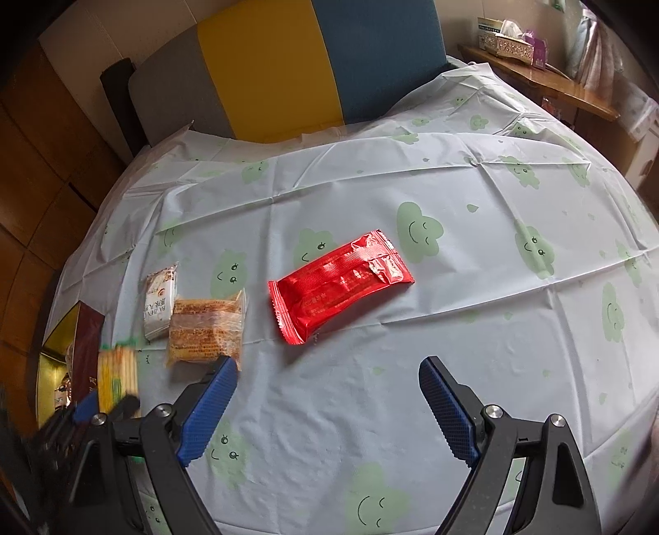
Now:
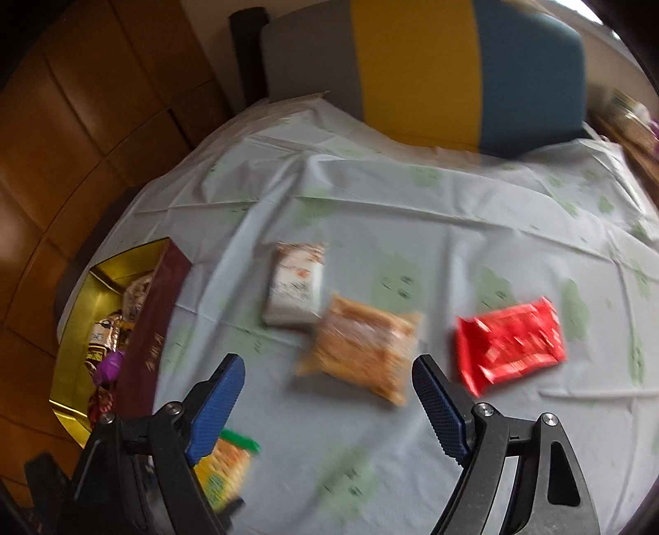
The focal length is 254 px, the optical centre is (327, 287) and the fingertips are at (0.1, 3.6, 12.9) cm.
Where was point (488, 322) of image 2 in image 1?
[300, 276]
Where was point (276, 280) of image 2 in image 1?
[146, 304]
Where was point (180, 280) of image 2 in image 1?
[98, 331]
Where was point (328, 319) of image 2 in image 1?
[172, 320]
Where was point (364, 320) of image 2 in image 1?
[196, 311]
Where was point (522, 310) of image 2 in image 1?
[339, 253]
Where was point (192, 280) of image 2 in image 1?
[106, 328]
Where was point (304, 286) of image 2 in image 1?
[163, 301]
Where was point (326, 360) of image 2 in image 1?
[176, 350]
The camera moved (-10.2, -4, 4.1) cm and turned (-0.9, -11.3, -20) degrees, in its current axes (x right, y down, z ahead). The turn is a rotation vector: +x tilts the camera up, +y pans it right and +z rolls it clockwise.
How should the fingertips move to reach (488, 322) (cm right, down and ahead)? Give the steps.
Match in image 1: (300, 276)
Lens distortion: too large to triangulate
Estimated depth ≈ 16.7 cm
Right of the camera ≈ 12.5 cm
Down from the camera ≈ 2.8 cm
Offset = (right, down, depth) - fingertips = (12.5, 2.8, 16.7) - (0.1, 3.6, 12.9) = (12.4, -0.8, 3.8) cm
If I closed now, would that point be between the fingertips? no
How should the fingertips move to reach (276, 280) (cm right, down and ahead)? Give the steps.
Match in image 1: (146, 304)
Lens distortion: too large to triangulate
Estimated depth ≈ 22.3 cm
Right of the camera = (x - centre x) × depth / focal length = (276 - 327) × 22.3 / 254 = -4.5 cm
Down from the camera = (y - centre y) × depth / focal length = (280 - 287) × 22.3 / 254 = -0.6 cm
Offset = (right, down, depth) - fingertips = (-4.5, -0.6, 22.3) - (0.1, 3.6, 12.9) = (-4.6, -4.2, 9.4) cm
If I closed now, would that point be between the fingertips? no
